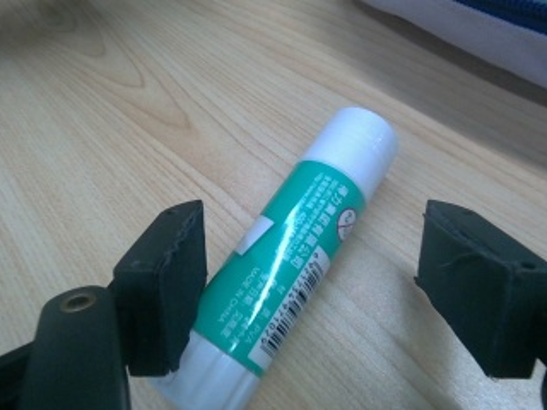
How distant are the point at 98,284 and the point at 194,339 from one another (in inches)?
2.30

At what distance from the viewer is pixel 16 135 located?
16.8cm

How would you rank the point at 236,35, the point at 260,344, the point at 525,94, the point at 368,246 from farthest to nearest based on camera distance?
the point at 236,35, the point at 525,94, the point at 368,246, the point at 260,344

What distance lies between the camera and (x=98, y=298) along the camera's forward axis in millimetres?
65

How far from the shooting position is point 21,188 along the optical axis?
0.492 feet

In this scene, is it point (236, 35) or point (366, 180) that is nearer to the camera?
point (366, 180)

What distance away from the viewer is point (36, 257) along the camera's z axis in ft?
0.431

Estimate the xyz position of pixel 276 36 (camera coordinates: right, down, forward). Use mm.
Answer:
(1, -84, 185)

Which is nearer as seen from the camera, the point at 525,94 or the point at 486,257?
the point at 486,257

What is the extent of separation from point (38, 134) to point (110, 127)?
34 millimetres

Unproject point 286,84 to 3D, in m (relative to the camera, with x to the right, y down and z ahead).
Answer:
(0.006, -0.053, 0.164)

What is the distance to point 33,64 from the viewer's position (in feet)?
0.650

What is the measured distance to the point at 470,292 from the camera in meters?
0.071

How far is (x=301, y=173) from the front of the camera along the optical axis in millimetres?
112

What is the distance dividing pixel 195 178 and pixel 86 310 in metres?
0.084

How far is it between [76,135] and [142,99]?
33 millimetres

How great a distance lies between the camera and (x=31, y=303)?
12.2cm

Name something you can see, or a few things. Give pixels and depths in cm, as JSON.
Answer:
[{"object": "glue stick", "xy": [288, 257], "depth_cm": 10.0}]
